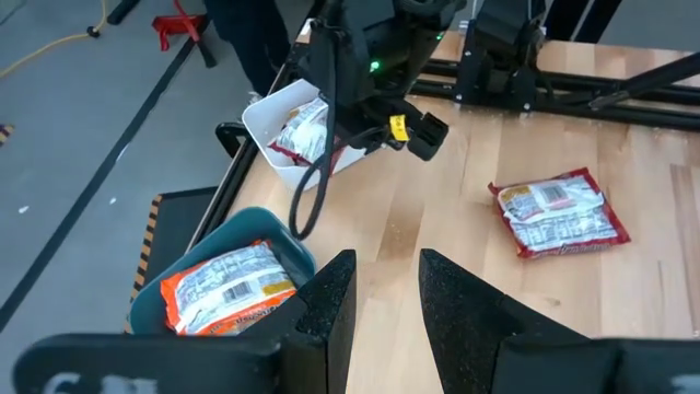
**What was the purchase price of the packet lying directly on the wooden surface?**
The price of the packet cannot be determined from the photo.

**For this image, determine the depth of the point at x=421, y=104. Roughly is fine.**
0.6 m

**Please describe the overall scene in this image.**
The image shows a light wooden work surface with a red-edged packet lying on it, alongside a teal bin and a white bin that each hold a packet. Black robotic equipment extends over the surface, and dark gripper jaws appear in the foreground. A grey floor with dark tape and part of a person's dark-clothed legs are visible beyond the table.

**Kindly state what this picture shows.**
The picture shows a robotic workstation with packaged goods on a wooden table and in two bins, viewed from above a pair of black gripper jaws.

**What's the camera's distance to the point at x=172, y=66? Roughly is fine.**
2.0 m

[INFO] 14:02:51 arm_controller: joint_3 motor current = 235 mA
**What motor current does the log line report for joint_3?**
The log line reports a motor current of 235 mA for joint_3.

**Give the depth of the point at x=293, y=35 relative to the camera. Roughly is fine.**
2.0 m

